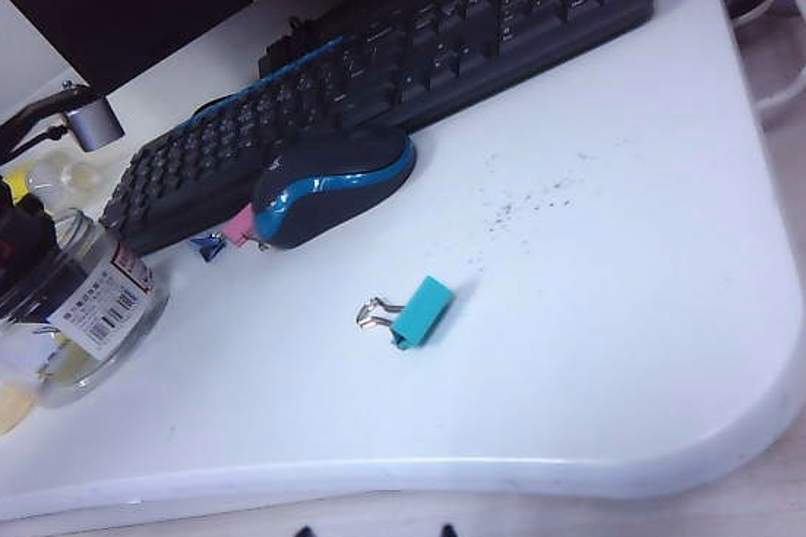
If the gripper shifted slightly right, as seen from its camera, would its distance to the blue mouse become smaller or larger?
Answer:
larger
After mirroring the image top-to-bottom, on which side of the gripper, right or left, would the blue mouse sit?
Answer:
left
